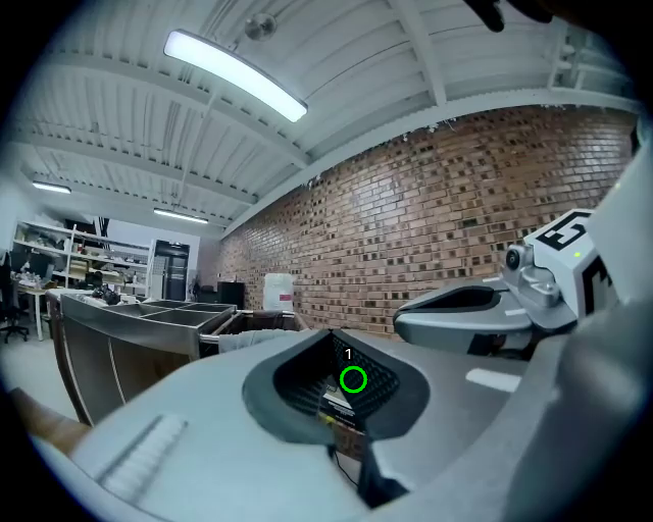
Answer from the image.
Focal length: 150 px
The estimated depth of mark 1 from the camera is 6.1 centimetres.
